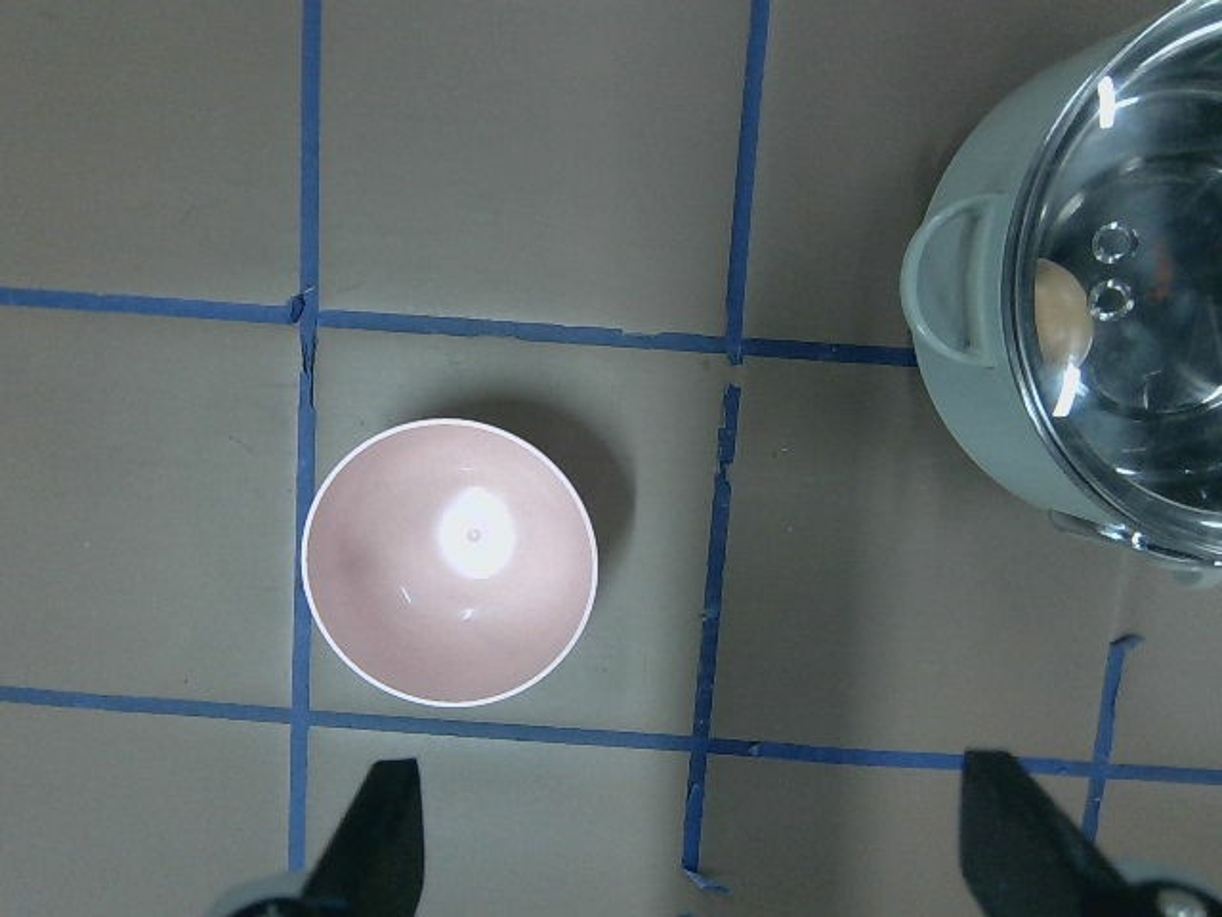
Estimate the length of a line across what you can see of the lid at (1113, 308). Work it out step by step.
Physical size ≈ 18.2 cm
Opposite edges: (1113, 60), (1113, 512)
Apparent size = 512 - 60 = 452 px
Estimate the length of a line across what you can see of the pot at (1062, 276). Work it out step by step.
Physical size ≈ 21.2 cm
Opposite edges: (1061, 63), (1061, 528)
Apparent size = 528 - 63 = 465 px
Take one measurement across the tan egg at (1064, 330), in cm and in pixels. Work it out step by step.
Physical size ≈ 4.6 cm
Opposite edges: (1064, 268), (1064, 365)
Apparent size = 365 - 268 = 97 px
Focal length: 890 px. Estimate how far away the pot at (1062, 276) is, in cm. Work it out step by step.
Depth = focal length * physical size / apparent size = 890 * 21.2 / 465 = 40.6 cm
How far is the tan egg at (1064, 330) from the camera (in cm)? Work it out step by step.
Depth = focal length * physical size / apparent size = 890 * 4.6 / 97 = 42.2 cm
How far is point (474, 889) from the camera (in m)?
0.54
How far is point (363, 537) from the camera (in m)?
0.49
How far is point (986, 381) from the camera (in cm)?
39.2
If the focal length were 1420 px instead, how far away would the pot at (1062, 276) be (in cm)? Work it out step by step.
Depth = focal length * physical size / apparent size = 1420 * 21.2 / 465 = 64.7 cm
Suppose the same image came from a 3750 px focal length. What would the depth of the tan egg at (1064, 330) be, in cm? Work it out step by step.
Depth = focal length * physical size / apparent size = 3750 * 4.6 / 97 = 177.8 cm
